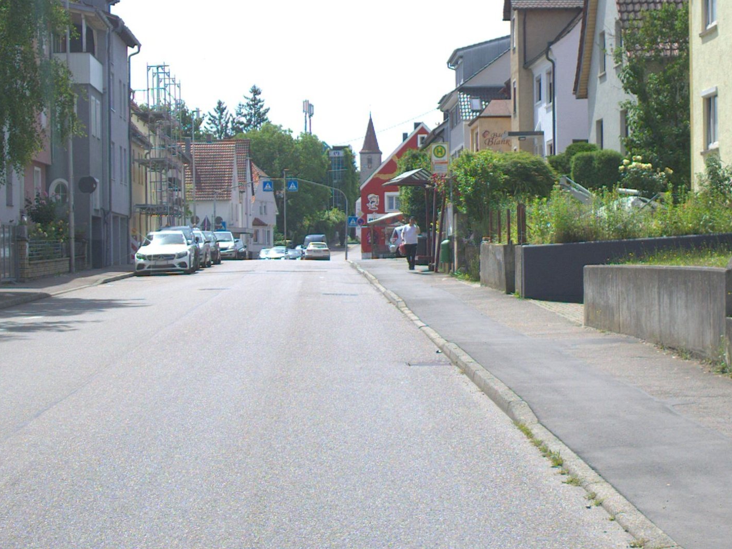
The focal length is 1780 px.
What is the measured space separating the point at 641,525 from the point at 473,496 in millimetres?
1314

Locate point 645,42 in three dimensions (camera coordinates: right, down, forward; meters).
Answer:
(7.46, -6.16, 47.44)

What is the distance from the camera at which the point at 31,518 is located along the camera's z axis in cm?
896

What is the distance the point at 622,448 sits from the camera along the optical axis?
11424 millimetres

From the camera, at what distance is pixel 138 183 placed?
241 ft

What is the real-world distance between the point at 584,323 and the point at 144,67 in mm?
55172

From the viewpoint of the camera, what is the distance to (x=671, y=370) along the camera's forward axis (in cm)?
1617

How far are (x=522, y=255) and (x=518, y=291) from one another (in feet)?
5.63

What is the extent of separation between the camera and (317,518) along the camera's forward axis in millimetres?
9082

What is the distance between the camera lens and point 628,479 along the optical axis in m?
10.2

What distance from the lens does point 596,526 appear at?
8.94m

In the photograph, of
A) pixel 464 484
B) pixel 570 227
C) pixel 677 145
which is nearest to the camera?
pixel 464 484

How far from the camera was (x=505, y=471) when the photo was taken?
10827mm

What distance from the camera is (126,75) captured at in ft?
226

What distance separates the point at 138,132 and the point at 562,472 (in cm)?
6475

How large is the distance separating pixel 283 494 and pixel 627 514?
1920mm

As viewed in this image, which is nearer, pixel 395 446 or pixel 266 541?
pixel 266 541

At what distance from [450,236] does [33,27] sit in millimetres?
18543

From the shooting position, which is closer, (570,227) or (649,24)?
(570,227)

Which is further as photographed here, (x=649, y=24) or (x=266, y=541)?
(x=649, y=24)

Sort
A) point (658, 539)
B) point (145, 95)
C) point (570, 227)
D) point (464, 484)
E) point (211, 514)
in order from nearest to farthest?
point (658, 539)
point (211, 514)
point (464, 484)
point (570, 227)
point (145, 95)

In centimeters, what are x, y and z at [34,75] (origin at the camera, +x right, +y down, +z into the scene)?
(-718, -429, 3844)

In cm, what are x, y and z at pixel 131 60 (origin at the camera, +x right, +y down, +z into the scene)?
(-953, -863, 7219)
